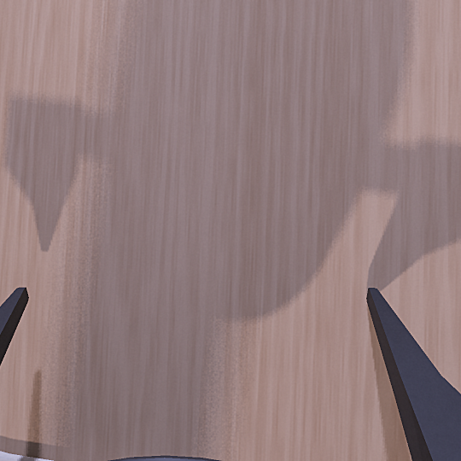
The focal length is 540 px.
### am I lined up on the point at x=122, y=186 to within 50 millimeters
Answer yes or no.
yes

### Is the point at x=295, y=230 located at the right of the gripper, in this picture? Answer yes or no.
yes

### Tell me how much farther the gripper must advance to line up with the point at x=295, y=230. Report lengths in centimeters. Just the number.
1.5

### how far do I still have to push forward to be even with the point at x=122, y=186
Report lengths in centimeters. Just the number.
2.9

